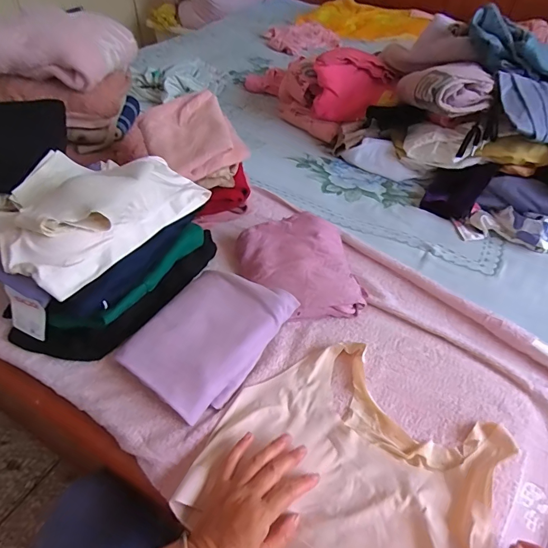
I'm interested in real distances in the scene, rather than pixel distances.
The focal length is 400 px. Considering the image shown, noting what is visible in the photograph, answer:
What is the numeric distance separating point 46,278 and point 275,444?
1.140 feet

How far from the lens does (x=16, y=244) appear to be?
0.52 metres

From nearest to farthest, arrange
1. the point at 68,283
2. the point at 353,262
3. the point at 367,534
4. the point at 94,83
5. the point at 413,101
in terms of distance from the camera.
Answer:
1. the point at 367,534
2. the point at 68,283
3. the point at 353,262
4. the point at 94,83
5. the point at 413,101

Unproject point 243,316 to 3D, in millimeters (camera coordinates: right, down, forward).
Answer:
(-43, 59, 554)

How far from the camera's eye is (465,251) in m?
0.76

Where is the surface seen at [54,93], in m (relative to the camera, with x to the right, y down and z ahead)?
(-0.480, -0.395, 0.865)

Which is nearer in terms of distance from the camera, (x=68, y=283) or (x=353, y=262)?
(x=68, y=283)

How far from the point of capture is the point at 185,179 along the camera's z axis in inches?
25.99

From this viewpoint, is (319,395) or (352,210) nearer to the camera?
(319,395)

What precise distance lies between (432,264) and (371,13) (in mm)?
1846

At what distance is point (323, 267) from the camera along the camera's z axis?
643 mm

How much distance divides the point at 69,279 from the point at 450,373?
0.53m

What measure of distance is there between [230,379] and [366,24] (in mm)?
2066

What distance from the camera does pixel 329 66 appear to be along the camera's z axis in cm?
99.6

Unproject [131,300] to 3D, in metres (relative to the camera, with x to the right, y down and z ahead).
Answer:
(-0.201, 0.037, 0.560)

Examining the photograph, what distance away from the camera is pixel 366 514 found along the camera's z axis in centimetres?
42.3

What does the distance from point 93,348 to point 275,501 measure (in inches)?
12.47

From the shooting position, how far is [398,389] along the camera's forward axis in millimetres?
528

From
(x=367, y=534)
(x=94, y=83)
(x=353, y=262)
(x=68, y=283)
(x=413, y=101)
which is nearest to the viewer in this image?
(x=367, y=534)

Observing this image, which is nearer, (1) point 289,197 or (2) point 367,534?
(2) point 367,534

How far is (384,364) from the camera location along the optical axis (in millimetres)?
555

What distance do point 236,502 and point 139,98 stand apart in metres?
1.18

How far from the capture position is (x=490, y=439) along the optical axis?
47.3 cm
